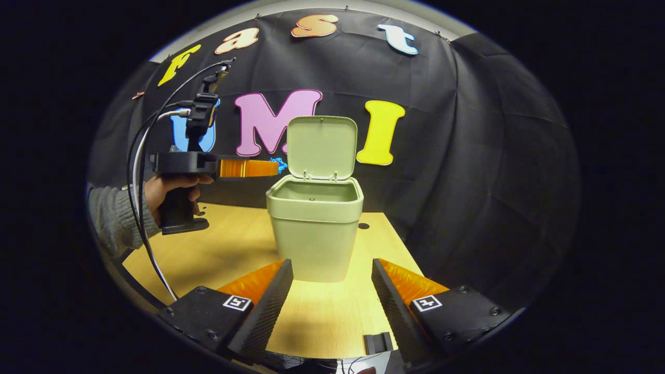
Depth comparison of pixel (397, 226) and the wooden desktop at (228, 249): the farther is pixel (397, 226).
From the viewpoint, pixel (383, 168) is farther than the green garbage bin at (316, 228) by approximately 35.6 cm.
From the camera's viewpoint, the farther of pixel (222, 231) and pixel (240, 91) is pixel (222, 231).
Subtracting the depth of pixel (326, 257) from that of pixel (407, 222) gives 47.4 cm.
